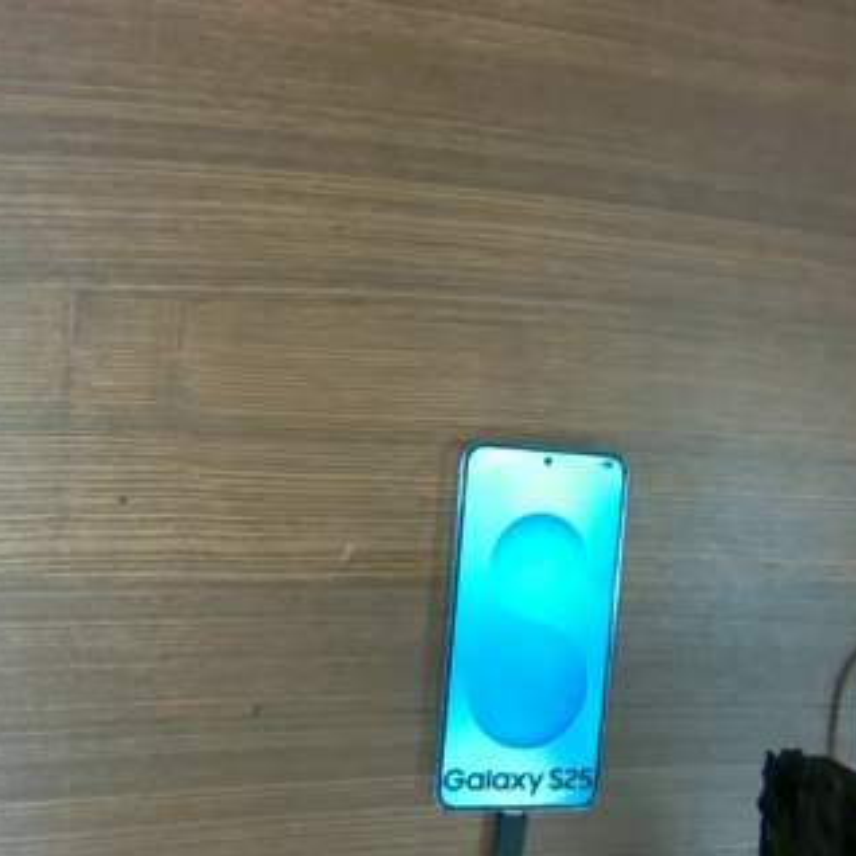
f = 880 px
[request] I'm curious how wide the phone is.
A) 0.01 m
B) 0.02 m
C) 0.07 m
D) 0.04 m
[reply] C)
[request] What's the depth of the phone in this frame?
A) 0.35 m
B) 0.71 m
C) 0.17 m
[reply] A)
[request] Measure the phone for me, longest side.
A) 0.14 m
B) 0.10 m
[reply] A)
